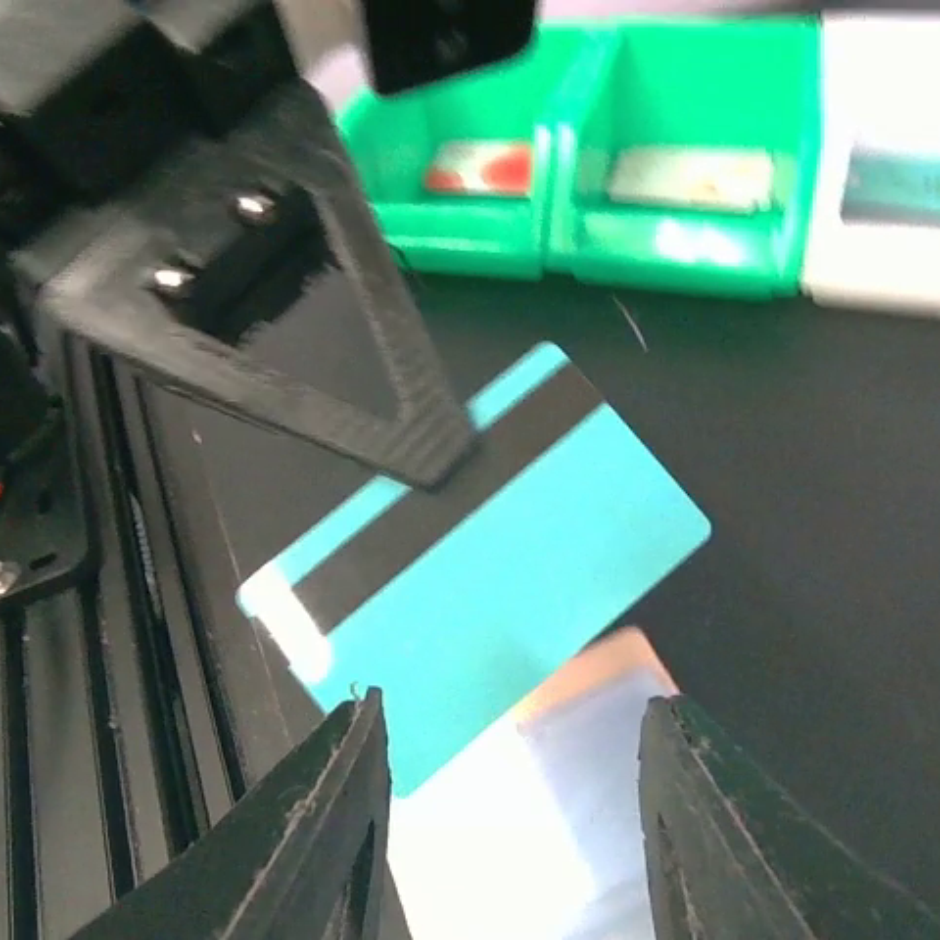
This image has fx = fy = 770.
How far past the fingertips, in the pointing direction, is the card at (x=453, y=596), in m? Approximately 0.058 m.
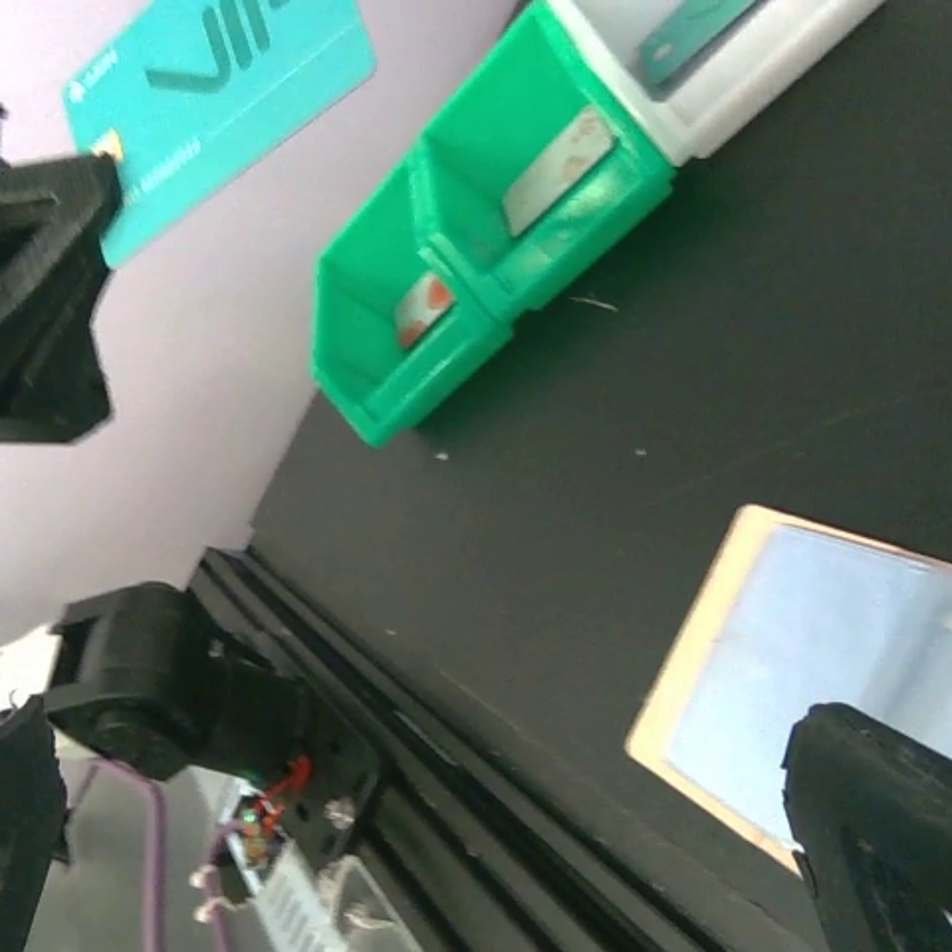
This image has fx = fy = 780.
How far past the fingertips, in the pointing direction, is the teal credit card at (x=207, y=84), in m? Approximately 0.120 m.
